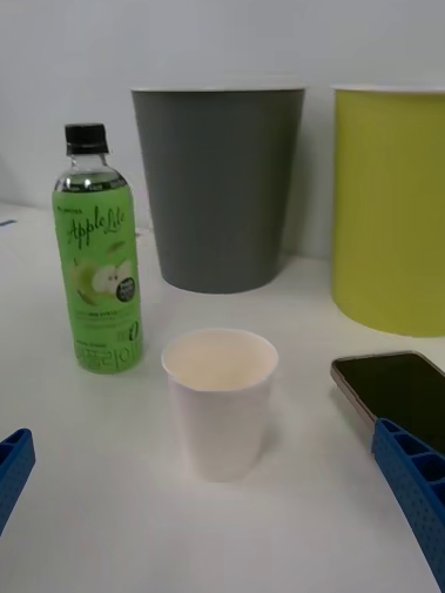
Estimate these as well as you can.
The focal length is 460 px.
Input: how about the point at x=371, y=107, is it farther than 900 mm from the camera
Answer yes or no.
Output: No.
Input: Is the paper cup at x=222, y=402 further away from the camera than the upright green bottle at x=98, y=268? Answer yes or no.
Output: No.
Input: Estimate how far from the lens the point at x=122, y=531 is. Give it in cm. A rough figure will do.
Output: About 26 cm from the camera.
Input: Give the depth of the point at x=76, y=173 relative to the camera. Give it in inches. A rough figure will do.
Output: About 13 in.
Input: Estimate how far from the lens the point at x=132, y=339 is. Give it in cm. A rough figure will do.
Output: It's 40 cm away.
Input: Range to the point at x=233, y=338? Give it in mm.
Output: I'd say 313 mm.
